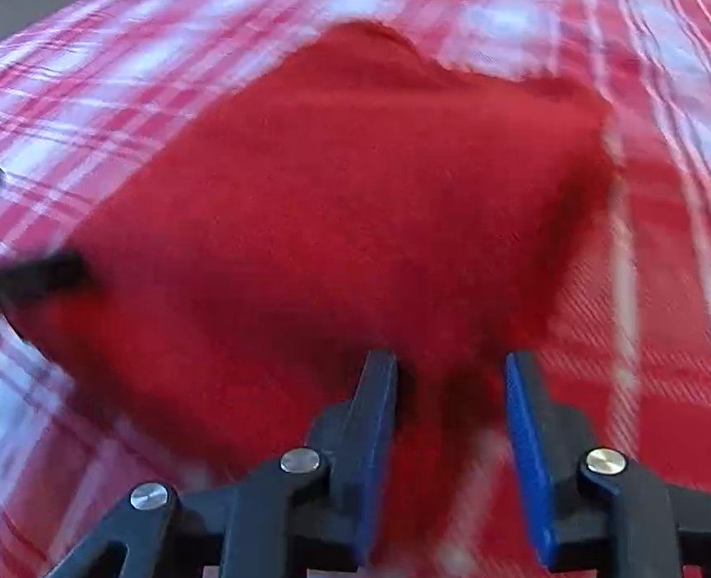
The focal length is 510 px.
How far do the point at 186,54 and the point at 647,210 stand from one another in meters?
0.410

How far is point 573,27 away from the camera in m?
0.392

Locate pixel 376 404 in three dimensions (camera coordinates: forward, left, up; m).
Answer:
(0.097, -0.004, -0.022)

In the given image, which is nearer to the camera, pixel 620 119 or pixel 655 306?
pixel 655 306

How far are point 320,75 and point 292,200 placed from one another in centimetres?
12.2

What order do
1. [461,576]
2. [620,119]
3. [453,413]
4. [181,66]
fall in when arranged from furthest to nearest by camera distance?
[181,66] → [620,119] → [453,413] → [461,576]

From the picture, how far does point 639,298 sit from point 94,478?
214 mm

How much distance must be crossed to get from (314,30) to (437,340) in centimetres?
39.0

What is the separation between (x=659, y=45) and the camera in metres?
0.364

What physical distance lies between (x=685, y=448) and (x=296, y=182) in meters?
0.157

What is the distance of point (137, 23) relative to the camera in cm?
53.1

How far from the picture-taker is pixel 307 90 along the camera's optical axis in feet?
0.775

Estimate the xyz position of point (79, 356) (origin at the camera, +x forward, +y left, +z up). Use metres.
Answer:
(0.157, 0.097, -0.025)

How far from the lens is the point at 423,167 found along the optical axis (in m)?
0.165

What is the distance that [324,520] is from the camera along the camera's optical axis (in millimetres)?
72

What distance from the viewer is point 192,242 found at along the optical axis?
159mm

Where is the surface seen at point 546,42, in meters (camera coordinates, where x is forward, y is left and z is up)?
(0.369, -0.157, 0.209)

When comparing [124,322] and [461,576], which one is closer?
[461,576]

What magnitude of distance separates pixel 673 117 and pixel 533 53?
0.131 meters

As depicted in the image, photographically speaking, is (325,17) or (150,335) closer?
(150,335)

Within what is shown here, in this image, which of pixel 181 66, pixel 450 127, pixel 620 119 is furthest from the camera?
pixel 181 66

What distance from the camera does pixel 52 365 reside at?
0.632 ft

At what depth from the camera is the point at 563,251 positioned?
19.4 cm
